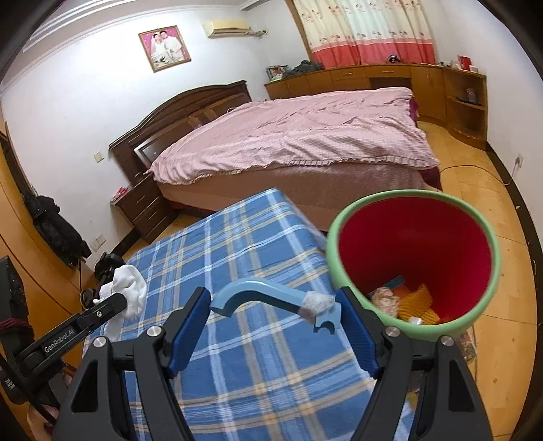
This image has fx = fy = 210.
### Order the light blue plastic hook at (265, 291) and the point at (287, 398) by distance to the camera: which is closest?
light blue plastic hook at (265, 291)

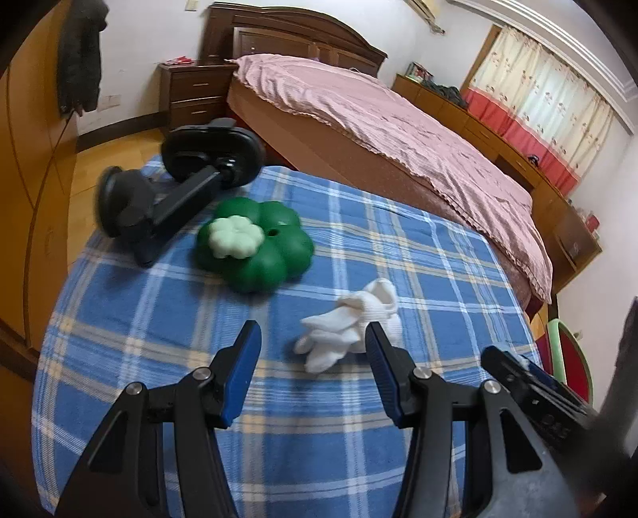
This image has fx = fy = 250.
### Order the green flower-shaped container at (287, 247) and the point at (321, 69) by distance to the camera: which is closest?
green flower-shaped container at (287, 247)

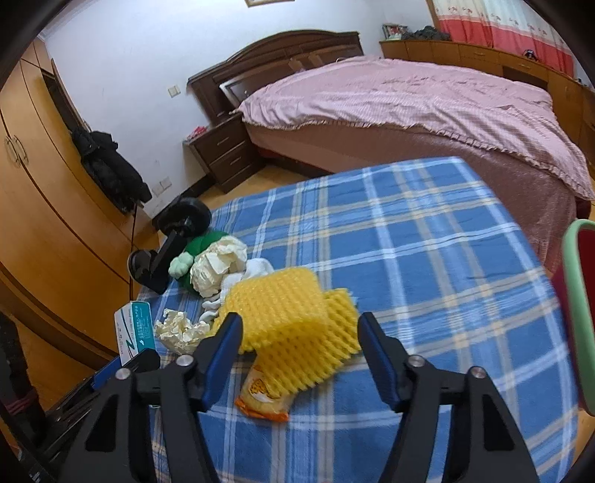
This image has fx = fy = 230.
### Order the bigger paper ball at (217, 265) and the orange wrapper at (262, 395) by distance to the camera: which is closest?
orange wrapper

